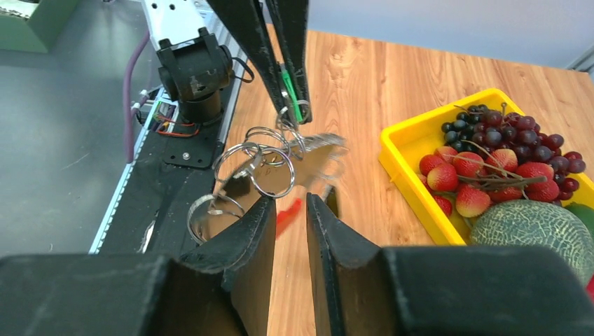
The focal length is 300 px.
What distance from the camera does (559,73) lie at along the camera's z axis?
623 mm

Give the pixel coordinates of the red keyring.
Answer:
(287,213)

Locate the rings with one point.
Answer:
(255, 163)

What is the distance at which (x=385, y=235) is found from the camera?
0.423 metres

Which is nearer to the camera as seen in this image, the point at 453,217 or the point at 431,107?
the point at 453,217

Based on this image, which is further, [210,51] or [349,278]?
[210,51]

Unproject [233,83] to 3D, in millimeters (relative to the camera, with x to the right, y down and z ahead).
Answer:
(-105, -144, 525)

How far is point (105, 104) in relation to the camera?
47.9cm

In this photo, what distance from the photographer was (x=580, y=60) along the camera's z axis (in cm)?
65.2

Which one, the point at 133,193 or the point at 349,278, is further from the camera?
the point at 133,193

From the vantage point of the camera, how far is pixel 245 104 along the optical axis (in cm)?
51.0

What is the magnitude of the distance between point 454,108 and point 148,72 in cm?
51.1

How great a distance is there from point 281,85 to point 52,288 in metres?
0.122

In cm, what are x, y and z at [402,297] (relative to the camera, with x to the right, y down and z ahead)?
(1.3, 1.5, 3.5)

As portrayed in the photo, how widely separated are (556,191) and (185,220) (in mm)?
483

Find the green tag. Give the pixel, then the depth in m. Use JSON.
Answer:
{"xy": [292, 95], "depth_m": 0.136}

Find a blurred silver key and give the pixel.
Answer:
(327,139)

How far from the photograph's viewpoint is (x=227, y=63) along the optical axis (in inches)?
15.11

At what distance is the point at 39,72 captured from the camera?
49.5cm

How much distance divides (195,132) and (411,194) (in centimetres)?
33.3

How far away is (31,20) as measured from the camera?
0.471 metres
